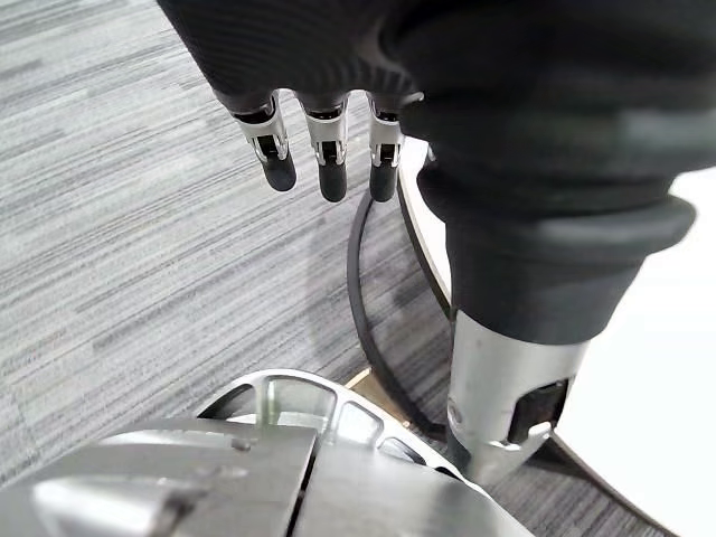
As the crow flies, the surface at x=487, y=418 to the surface at x=596, y=313 is 40mm.
For the surface at x=483, y=457 versus the surface at x=247, y=87, closer to the camera is the surface at x=247, y=87.
The photo places the surface at x=473, y=422 at a depth of 89mm.
From the lens, the surface at x=487, y=418 is about 85mm away.
